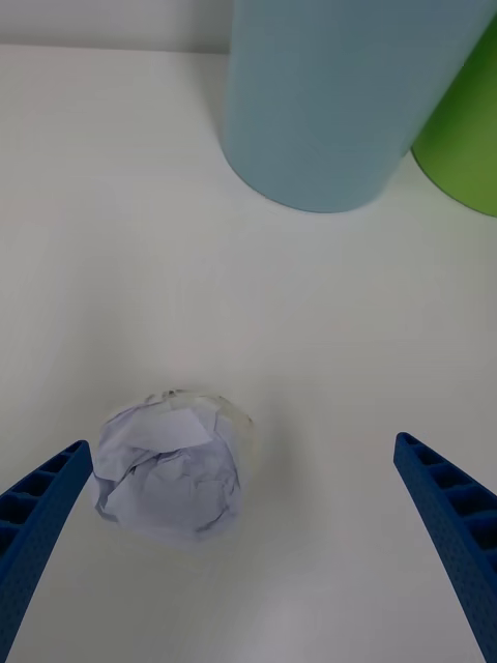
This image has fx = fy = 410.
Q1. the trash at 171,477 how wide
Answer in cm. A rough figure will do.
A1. about 6 cm

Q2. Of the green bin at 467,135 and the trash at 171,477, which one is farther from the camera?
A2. the green bin

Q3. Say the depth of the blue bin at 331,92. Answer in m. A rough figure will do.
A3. about 0.23 m

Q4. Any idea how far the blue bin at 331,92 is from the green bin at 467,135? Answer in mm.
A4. about 151 mm

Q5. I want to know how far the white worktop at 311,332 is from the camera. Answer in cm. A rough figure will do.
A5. about 27 cm

